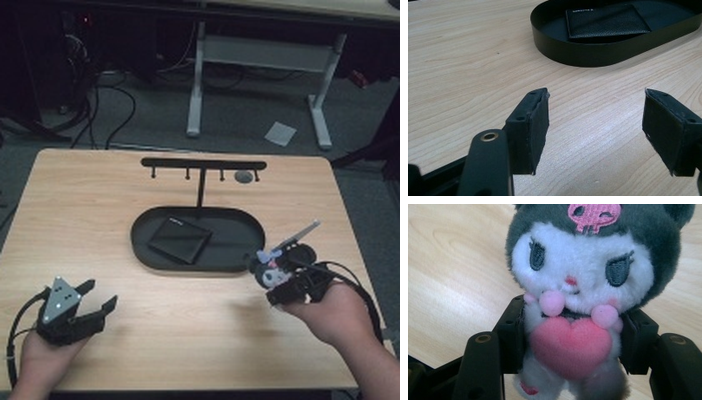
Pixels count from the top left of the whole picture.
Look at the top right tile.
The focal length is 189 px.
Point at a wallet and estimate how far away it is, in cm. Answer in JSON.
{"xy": [606, 21], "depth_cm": 26.3}
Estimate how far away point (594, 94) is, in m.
0.194
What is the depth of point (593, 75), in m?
0.214
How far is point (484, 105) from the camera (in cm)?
18.0
